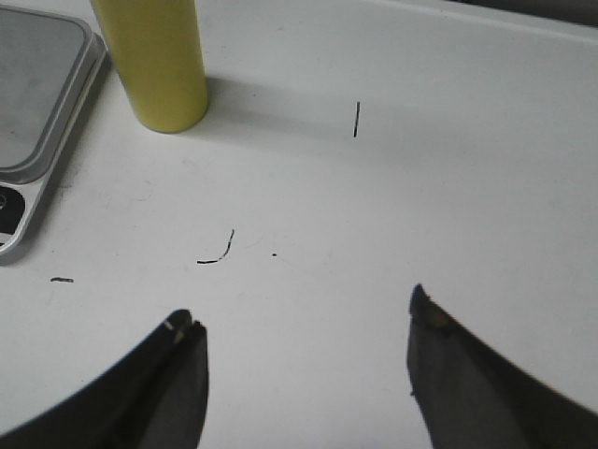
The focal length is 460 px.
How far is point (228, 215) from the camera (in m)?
0.355
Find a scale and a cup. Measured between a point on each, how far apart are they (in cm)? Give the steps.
Scale: at (52, 55), depth ≈ 35.7 cm
Cup: at (150, 35), depth ≈ 28.7 cm
Gap in the image plane ≈ 9.8 cm
Depth gap = 35.7 - 28.7 = 7.0 cm
Straight-line distance = √(gap in the image plane² + depth gap²) = √(9.8² + 7.0²) = 12.0 cm
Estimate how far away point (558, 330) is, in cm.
33.6
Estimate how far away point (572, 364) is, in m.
0.326
